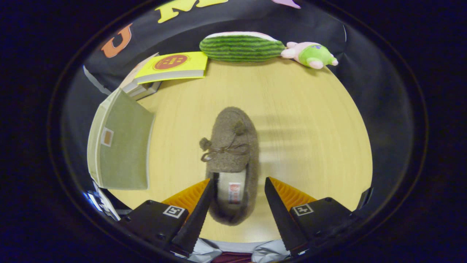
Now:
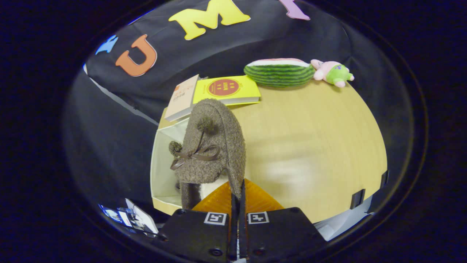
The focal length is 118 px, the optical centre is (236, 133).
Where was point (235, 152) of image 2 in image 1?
moved
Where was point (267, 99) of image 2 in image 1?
[215, 75]
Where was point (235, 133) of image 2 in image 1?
moved
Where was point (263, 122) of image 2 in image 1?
[196, 100]
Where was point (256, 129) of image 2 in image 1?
[185, 107]
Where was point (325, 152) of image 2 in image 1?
[272, 149]
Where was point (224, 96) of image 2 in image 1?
[165, 69]
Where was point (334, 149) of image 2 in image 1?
[290, 146]
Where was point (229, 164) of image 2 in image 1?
moved
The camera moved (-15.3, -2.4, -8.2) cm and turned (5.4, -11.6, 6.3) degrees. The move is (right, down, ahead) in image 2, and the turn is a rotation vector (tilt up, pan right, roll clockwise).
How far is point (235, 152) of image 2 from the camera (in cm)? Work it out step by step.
Same point in image 1: it moved, so can't triangulate
Depth by eye ≈ 12.4 cm
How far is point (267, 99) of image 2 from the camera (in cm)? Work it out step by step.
Same point in image 1: (215, 75)
Lens distortion: too large to triangulate
Depth by eye ≈ 46.1 cm
